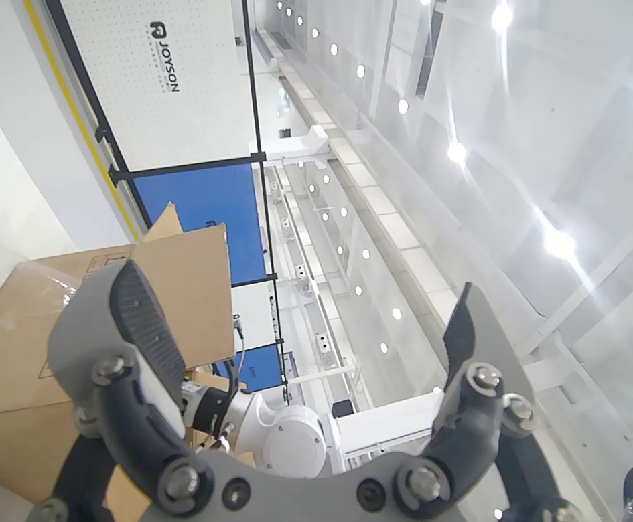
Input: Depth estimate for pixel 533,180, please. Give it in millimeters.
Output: roughly 3140 mm
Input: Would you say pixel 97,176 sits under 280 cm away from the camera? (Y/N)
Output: Y
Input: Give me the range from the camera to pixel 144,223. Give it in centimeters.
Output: roughly 274 cm
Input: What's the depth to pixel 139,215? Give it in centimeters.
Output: roughly 270 cm
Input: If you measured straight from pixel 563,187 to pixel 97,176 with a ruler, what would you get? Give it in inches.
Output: roughly 149 in
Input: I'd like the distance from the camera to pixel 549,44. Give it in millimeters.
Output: roughly 2709 mm
